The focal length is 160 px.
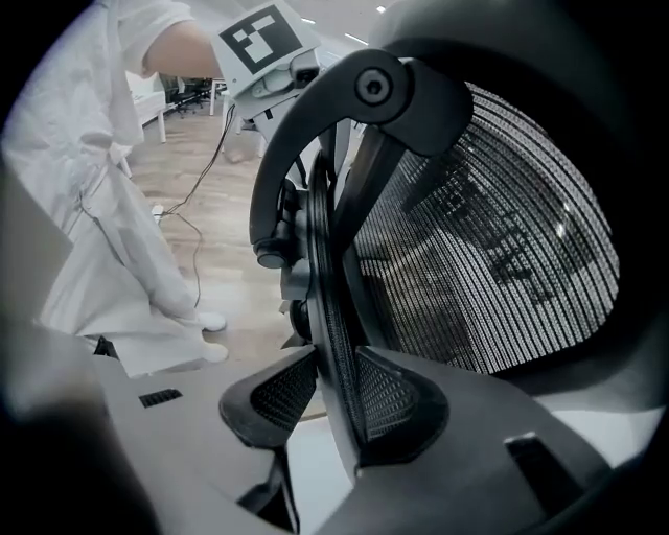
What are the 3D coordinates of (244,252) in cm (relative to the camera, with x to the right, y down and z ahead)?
(-65.5, -9.6, 104.5)

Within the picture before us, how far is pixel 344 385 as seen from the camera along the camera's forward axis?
0.091 meters

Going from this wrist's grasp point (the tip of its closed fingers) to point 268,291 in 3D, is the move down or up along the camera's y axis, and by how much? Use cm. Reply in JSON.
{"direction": "down", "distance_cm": 11.7}

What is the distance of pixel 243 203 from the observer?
1.225m

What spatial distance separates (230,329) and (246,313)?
133 millimetres

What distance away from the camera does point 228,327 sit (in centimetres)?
79.5

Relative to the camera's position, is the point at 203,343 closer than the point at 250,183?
Yes

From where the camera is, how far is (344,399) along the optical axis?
86mm

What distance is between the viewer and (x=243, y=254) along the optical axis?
103.5 centimetres

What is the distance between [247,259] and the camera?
103.3 centimetres

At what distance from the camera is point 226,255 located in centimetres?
97.6

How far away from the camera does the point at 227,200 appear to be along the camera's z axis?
1168mm

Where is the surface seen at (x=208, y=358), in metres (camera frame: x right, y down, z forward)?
(-0.723, 0.534, 0.681)

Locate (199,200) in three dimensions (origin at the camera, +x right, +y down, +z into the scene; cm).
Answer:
(-116.0, -56.1, 104.5)

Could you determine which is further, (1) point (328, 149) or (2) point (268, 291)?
(2) point (268, 291)

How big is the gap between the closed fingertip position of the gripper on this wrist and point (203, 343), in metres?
1.014

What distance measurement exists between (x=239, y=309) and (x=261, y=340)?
0.753 feet

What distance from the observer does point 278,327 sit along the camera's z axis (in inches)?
36.50

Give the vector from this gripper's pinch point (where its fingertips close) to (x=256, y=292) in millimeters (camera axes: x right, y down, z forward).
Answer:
(-507, 120, 860)

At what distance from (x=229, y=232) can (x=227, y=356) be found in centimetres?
86.2

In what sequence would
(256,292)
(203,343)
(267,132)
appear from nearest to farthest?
(267,132)
(203,343)
(256,292)

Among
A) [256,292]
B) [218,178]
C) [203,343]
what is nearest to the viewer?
[203,343]

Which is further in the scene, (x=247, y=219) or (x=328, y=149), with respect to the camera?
(x=247, y=219)

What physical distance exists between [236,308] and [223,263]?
32.7 centimetres

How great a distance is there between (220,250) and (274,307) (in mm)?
566

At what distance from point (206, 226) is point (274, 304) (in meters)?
0.804
